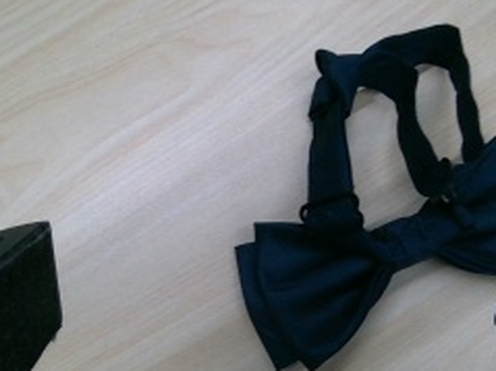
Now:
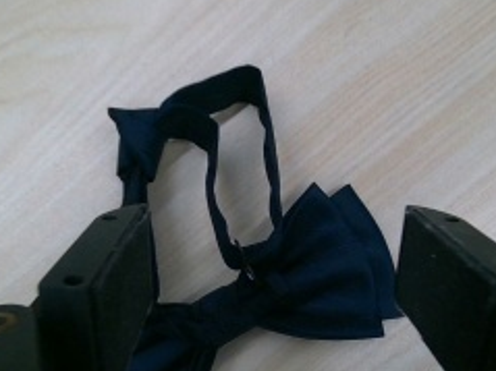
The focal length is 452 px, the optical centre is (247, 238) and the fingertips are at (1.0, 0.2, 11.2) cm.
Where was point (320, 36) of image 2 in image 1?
out of view
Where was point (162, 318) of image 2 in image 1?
[351, 231]
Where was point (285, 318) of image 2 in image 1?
[467, 249]
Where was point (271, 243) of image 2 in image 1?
[458, 180]
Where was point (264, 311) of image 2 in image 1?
[448, 240]
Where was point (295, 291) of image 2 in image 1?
[480, 224]
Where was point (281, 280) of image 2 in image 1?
[467, 213]
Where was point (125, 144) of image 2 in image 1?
[328, 81]
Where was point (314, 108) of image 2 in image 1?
out of view
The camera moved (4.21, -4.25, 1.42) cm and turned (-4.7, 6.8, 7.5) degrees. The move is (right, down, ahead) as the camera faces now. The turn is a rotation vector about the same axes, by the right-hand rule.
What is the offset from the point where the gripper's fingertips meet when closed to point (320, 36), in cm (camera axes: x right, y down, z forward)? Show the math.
Match in image 1: out of view, so can't triangulate
Depth ≈ 16.7 cm
Right of the camera = (x − centre x) × depth ÷ focal length = (320 − 247) × 16.7 ÷ 452 = 2.7 cm
Down from the camera = (y − centre y) × depth ÷ focal length = (36 − 238) × 16.7 ÷ 452 = -7.5 cm
Offset = (right, down, depth) − fingertips = (2.7, -7.5, 16.7) − (1.0, 0.2, 11.2) = (1.7, -7.7, 5.5) cm
Between the fingers? no
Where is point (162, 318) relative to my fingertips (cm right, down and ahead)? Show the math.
Match in image 1: (351, 231)
Lens distortion: small
Without the rotation = (351, 231) rotated by (4.7, -6.8, -7.5) degrees = (292, 184)
Shift in y = 184 − 318 = -134 px
Pixels from centre = 184 − 238 = -54 px
Depth = (focal length × move down − pixels from centre × move ahead) ÷ shift = (452 × (-4.25) − (-54) × 1.42) ÷ (-134) = (-1921 − (-76.68)) ÷ (-134) = -1844.32 ÷ (-134) = 13.8 cm
Right of the camera = (x − centre x) × depth ÷ focal length = (162 − 247) × 13.8 ÷ 452 = -2.6 cm
Down from the camera = (y − centre y) × depth ÷ focal length = (318 − 238) × 13.8 ÷ 452 = 2.4 cm
Offset = (right, down, depth) − fingertips = (-2.6, 2.4, 13.8) − (1.0, 0.2, 11.2) = (-3.6, 2.2, 2.6) cm
Between the fingers? no
